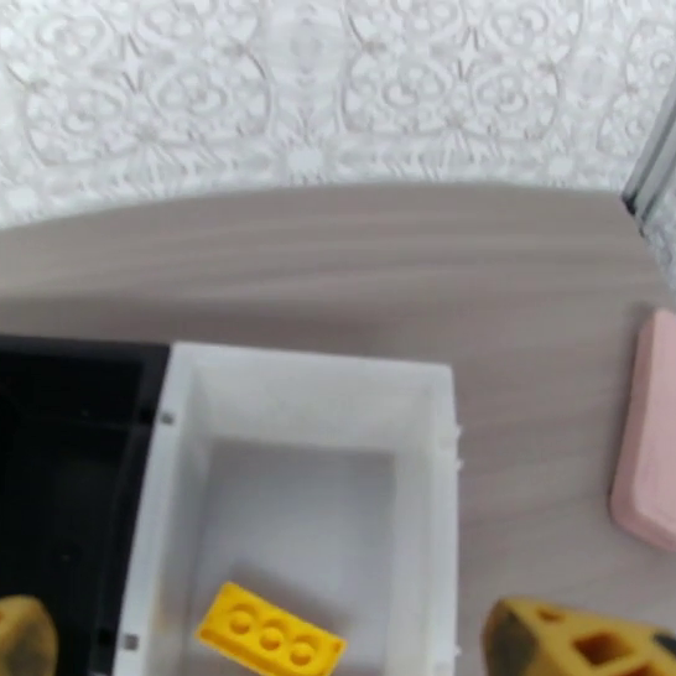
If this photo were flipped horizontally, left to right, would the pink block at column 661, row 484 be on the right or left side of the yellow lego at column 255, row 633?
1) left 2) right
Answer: 1
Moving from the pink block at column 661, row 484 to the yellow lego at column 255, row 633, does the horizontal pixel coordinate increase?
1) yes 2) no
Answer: 2
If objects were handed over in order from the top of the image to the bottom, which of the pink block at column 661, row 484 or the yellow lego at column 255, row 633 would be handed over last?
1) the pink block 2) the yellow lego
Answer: 2
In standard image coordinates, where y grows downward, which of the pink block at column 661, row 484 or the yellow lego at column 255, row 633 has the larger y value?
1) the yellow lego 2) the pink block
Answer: 1
